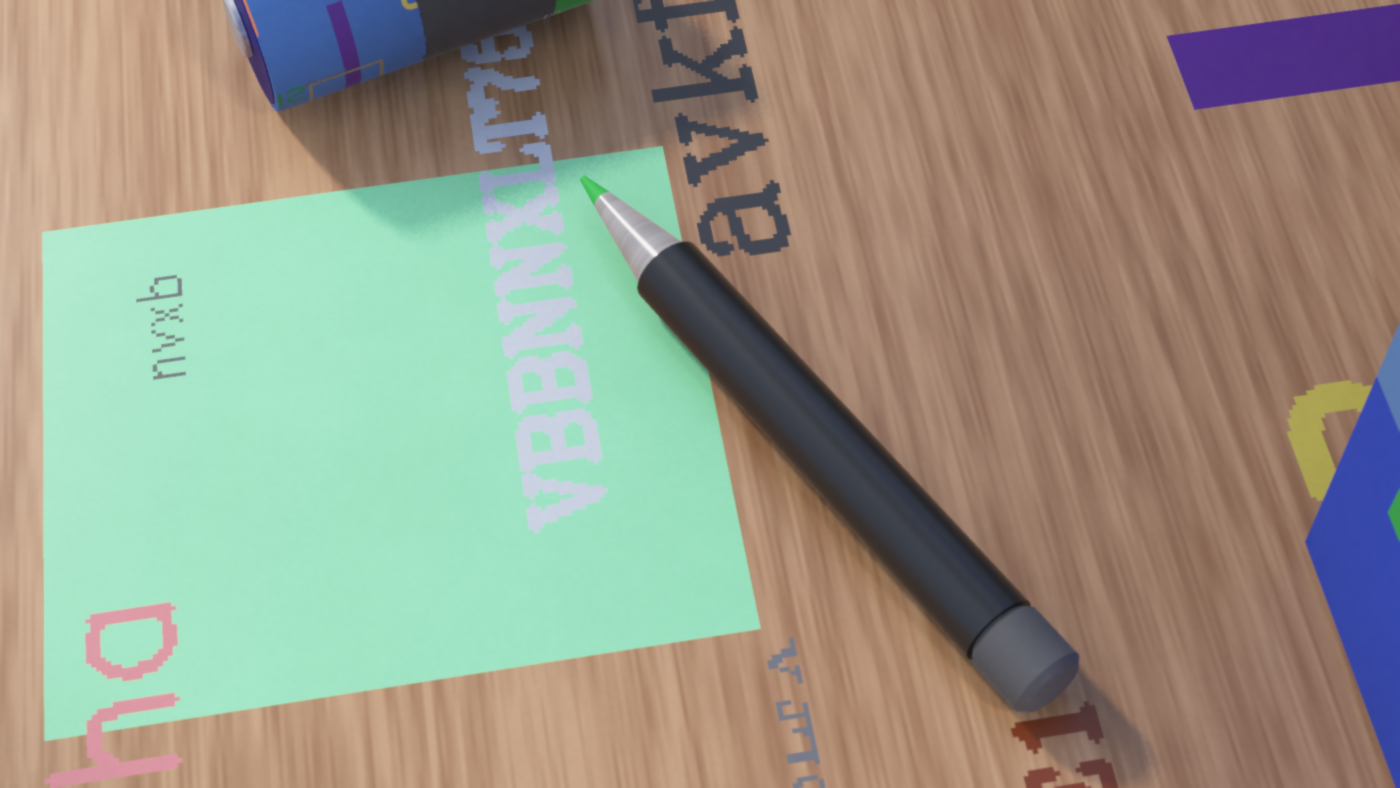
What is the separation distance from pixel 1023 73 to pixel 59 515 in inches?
5.80

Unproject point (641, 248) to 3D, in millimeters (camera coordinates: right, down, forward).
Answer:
(-8, -19, 292)

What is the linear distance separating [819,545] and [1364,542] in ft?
0.215

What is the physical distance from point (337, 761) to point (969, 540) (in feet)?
0.263

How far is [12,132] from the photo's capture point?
316mm

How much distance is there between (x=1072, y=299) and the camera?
0.974 feet

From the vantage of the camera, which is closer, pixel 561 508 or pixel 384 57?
pixel 561 508

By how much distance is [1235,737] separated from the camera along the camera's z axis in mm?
262

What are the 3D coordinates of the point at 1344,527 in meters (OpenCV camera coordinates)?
(0.076, 0.016, 0.261)

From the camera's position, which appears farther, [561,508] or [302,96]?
[302,96]

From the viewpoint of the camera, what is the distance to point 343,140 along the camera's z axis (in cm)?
31.4

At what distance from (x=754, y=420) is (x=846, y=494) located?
1.8 centimetres

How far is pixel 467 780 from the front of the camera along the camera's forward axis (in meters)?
0.260

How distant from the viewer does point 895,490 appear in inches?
10.60

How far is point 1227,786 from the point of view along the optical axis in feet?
0.847

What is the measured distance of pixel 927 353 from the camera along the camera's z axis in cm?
29.2
